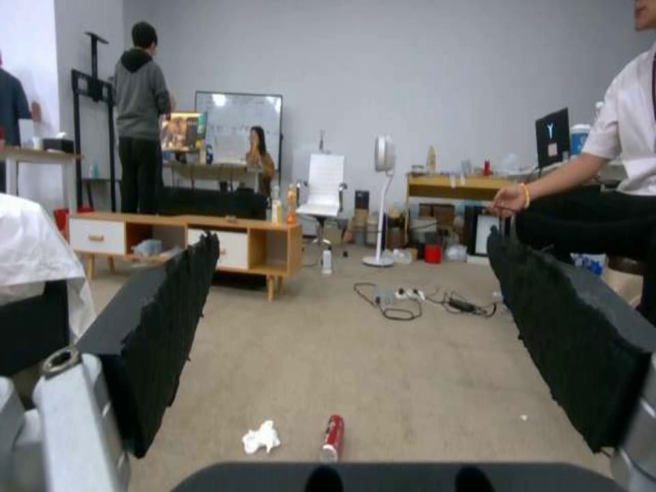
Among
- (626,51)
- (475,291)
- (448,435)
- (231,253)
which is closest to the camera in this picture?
(448,435)

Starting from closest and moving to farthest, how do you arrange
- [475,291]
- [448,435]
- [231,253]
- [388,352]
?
[448,435], [388,352], [231,253], [475,291]

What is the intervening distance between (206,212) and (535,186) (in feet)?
6.878

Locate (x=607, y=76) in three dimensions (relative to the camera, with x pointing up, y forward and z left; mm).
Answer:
(1640, 4381, -3639)

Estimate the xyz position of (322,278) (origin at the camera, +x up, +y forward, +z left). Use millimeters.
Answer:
(-230, 2884, 71)

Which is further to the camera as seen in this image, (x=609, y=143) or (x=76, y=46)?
(x=76, y=46)

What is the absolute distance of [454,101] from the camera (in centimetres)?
472.2

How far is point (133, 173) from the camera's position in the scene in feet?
9.826

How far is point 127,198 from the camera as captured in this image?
300.7 cm

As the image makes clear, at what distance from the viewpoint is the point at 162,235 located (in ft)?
7.990

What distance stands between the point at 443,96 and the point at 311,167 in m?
2.151

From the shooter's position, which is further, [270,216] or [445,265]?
[445,265]

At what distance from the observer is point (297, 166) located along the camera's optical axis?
17.083 feet

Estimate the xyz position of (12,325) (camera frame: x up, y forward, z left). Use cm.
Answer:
(-16.5, 86.7, 83.8)

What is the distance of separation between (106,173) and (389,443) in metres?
4.567

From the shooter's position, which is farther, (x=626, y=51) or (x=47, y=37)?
(x=626, y=51)

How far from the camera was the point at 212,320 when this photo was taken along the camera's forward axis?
1.851 meters

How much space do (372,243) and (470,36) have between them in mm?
2560

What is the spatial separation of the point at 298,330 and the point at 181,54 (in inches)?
193.14

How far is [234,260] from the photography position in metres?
2.234

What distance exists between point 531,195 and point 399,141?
3.700 meters

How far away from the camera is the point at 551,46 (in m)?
4.474

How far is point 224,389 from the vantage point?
4.084 ft
